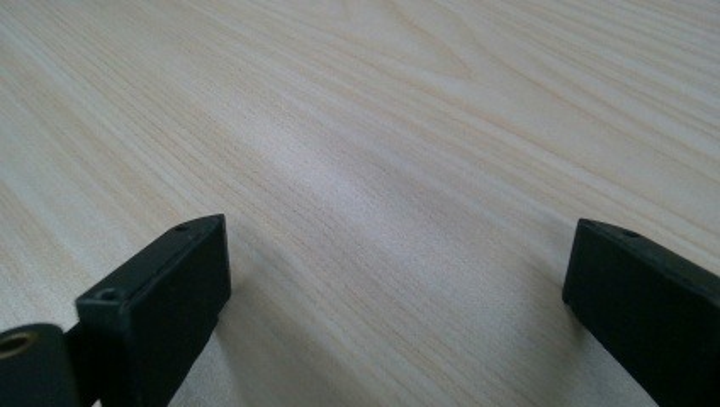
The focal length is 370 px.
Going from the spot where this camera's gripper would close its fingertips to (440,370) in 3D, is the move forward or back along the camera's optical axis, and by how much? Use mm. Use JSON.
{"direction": "back", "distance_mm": 20}

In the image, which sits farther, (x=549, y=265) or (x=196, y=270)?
(x=549, y=265)

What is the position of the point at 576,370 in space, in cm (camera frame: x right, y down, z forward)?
(5.4, 4.2, 9.2)

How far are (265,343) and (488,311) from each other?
0.059 metres

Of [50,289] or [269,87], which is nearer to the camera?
[50,289]

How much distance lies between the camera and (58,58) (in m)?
0.145

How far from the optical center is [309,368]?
0.093m

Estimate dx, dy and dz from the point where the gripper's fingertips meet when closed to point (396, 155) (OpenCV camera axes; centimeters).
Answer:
(0.3, -2.2, 0.9)

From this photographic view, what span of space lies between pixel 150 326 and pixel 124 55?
0.133 m

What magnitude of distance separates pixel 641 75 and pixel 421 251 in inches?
4.41

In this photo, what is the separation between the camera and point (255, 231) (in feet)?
0.361

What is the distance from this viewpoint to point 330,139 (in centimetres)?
12.5

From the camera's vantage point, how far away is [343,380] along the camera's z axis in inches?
3.59

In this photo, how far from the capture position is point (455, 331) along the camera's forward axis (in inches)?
3.79

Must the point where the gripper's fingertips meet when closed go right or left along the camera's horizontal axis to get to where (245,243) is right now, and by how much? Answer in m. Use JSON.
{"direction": "left", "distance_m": 0.042}

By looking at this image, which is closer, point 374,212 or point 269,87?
point 374,212

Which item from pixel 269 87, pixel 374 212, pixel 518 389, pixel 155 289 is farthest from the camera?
pixel 269 87

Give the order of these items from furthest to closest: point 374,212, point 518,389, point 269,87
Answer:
1. point 269,87
2. point 374,212
3. point 518,389

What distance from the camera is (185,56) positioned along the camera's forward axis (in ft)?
0.474

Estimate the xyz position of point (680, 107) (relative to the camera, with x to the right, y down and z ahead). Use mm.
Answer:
(114, -34, 130)

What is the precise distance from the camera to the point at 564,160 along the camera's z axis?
4.75 inches

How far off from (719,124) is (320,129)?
5.42 inches

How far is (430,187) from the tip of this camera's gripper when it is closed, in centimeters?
1.8

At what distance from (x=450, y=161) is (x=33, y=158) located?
140 mm

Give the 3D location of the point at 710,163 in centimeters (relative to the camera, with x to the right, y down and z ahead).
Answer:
(11.4, -1.3, 12.0)

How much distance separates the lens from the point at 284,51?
145 mm

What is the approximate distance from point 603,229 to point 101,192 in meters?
0.139
